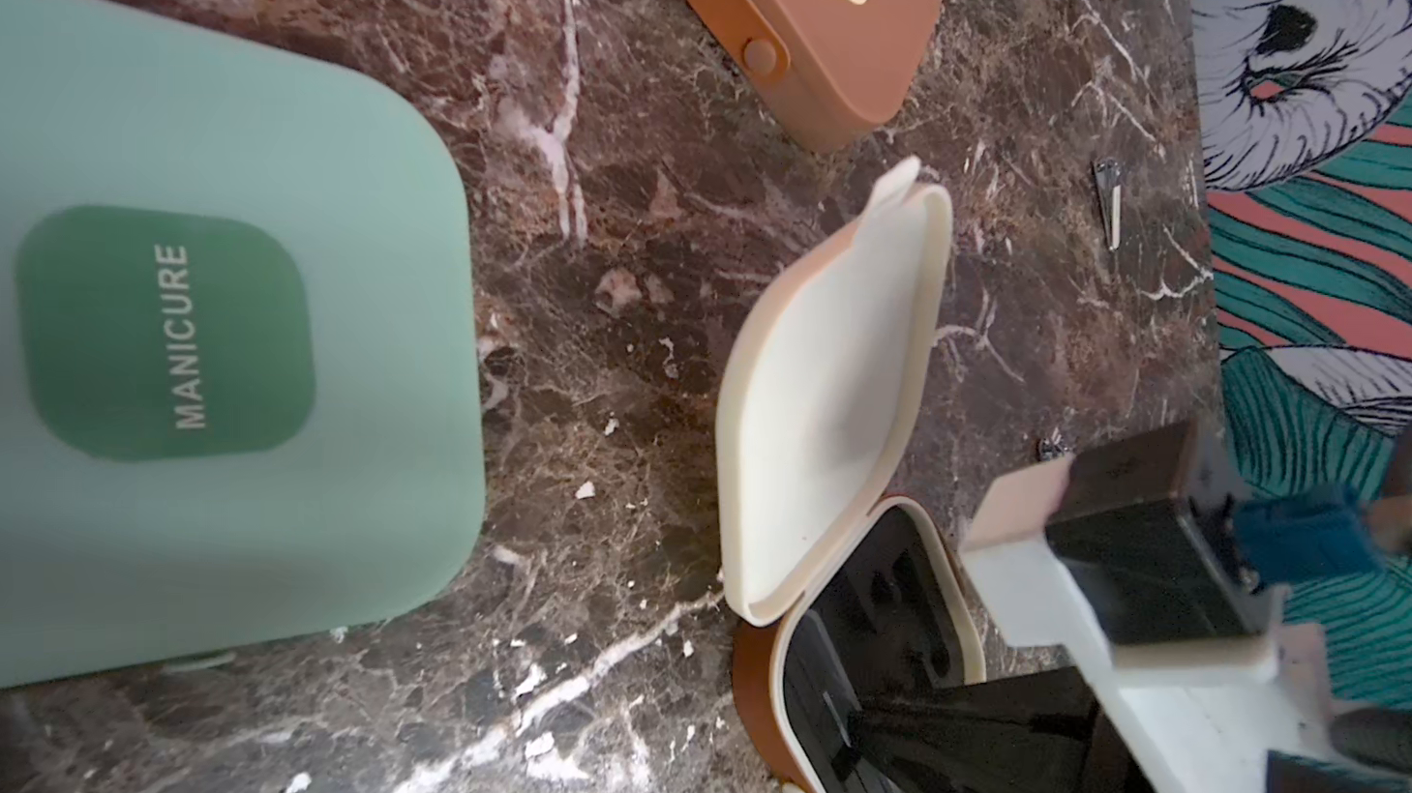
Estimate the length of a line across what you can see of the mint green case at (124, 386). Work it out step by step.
Actual size ~ 10.4 cm
Edges: (124, 8), (124, 664)
Size in the image = 664 - 8 = 656 px
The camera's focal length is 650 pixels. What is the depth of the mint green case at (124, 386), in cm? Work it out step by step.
Distance = focal length * actual size / size in the image = 650 * 10.4 / 656 = 10.3 cm
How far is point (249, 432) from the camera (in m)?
0.119
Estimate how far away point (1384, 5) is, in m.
0.524
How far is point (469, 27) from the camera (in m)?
0.177
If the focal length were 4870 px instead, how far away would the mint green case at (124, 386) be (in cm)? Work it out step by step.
Distance = focal length * actual size / size in the image = 4870 * 10.4 / 656 = 77.2 cm
